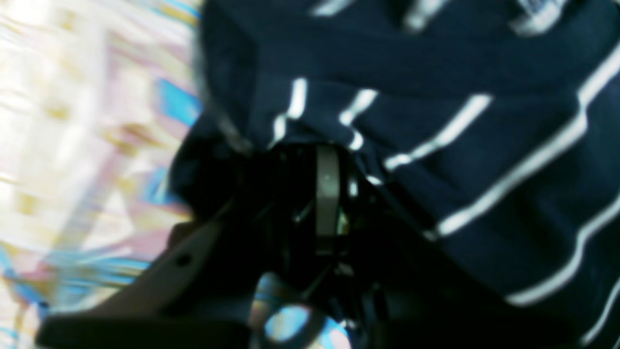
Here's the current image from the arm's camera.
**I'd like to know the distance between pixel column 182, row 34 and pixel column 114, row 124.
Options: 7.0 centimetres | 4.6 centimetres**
4.6 centimetres

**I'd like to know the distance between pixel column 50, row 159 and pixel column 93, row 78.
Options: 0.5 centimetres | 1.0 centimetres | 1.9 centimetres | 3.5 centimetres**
3.5 centimetres

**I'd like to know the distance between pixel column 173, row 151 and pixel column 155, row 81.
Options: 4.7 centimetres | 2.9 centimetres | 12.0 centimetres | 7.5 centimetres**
2.9 centimetres

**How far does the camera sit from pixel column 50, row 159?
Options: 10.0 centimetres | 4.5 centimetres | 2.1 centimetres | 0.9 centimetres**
10.0 centimetres

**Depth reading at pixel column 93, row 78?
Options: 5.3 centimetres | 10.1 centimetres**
10.1 centimetres

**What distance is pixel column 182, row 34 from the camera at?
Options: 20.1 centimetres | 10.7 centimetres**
10.7 centimetres

